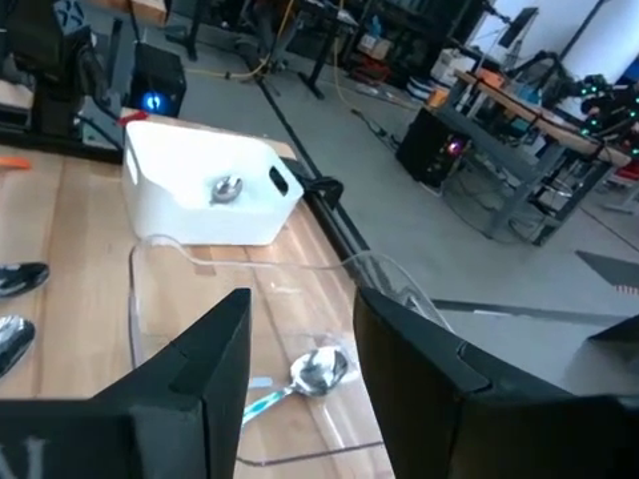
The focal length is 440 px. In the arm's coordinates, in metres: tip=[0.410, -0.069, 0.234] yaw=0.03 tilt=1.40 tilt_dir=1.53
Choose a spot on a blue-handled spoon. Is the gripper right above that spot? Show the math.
Blue-handled spoon: at (320, 367)
Spot straight below the gripper: below the picture
Offset right in the picture ≈ 0.108 m
Offset up in the picture ≈ 0.186 m
Picture right, in the arm's axes = (cos(yaw), sin(yaw)) = (cos(0.03), sin(0.03)) = (1.000, 0.030)
Picture up, in the arm's axes = (-sin(yaw), cos(yaw)) = (-0.030, 1.000)
Move = offset right × picture right + offset up × picture up = 0.108 × (1.000, 0.030) + 0.186 × (-0.030, 1.000) = (0.102, 0.189) m
New position = tip + move = (0.410, -0.069) + (0.102, 0.189) = (0.512, 0.120) m
Length of the move = √(0.102² + 0.189²) = 0.215 m
Lined up (within 0.02 m)? 0.215 ≥ 0.02, so no
